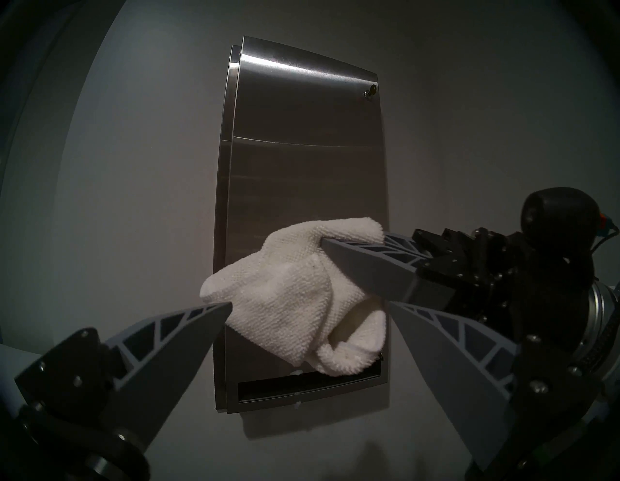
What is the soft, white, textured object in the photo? It is a cloth.
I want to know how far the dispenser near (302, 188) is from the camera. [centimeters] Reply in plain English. It's roughly 41.2 centimeters from the lens.
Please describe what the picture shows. Grey robotic gripper fingers hold a white cloth in front of a shiny metal dispenser mounted on a plain wall.
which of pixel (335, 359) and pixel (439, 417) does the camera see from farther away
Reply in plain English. Pixel (439, 417) is deeper.
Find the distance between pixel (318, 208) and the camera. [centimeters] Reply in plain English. The depth is 42.0 centimeters.
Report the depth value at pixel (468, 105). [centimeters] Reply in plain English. Looks like 56.0 centimeters.
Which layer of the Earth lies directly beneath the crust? The mantle lies directly beneath the Earth's crust.
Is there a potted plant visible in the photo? No, there is not.
